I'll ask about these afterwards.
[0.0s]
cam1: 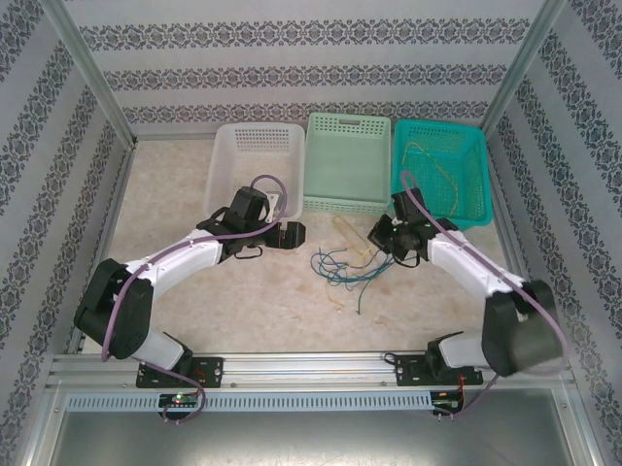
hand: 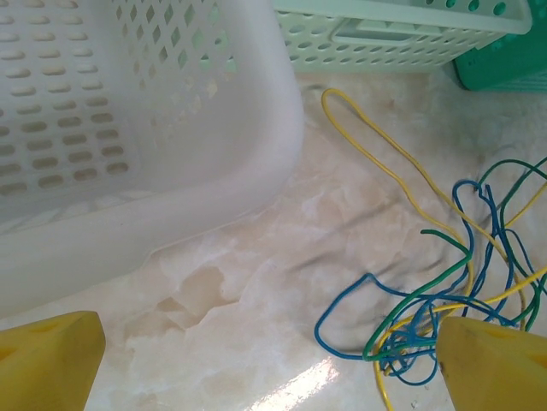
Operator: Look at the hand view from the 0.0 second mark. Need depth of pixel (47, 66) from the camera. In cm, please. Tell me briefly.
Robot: The camera is separated from pixel (47, 66) by 17.4cm.
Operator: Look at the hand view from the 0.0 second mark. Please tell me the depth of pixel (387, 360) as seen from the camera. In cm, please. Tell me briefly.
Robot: The distance from the camera to pixel (387, 360) is 23.0cm.
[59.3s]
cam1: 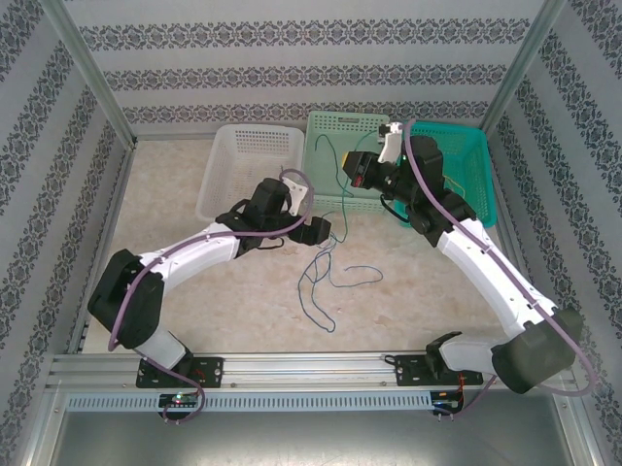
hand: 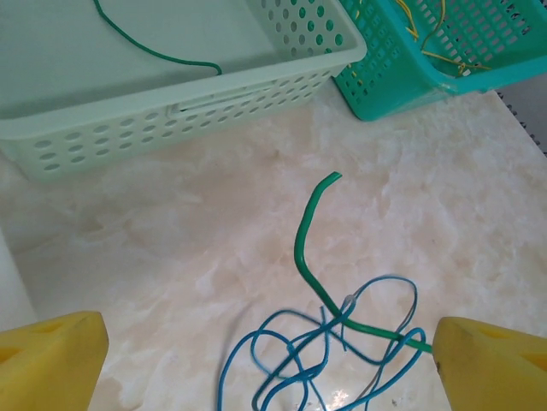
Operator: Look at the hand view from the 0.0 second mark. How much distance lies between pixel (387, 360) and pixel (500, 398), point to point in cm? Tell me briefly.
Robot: As the crow flies, pixel (387, 360) to pixel (500, 398) is 17.5cm.
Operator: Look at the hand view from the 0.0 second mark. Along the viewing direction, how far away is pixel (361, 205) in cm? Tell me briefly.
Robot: Pixel (361, 205) sits 25.0cm from the camera.
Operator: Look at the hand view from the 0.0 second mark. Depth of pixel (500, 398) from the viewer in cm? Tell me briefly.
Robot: The depth of pixel (500, 398) is 7.1cm.
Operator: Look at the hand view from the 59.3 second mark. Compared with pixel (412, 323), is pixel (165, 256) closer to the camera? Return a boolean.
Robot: True
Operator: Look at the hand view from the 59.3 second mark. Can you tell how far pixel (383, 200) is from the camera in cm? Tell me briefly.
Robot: The range from the camera to pixel (383, 200) is 32.1cm.
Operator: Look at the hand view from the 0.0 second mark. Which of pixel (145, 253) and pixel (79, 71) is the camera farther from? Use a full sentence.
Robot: Looking at pixel (145, 253) and pixel (79, 71), the one further back is pixel (79, 71).
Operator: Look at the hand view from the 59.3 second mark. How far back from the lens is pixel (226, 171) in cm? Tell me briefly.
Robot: Pixel (226, 171) has a depth from the camera of 26.9cm.
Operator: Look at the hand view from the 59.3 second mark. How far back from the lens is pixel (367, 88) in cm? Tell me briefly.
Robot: Pixel (367, 88) lies at roughly 30.9cm from the camera.
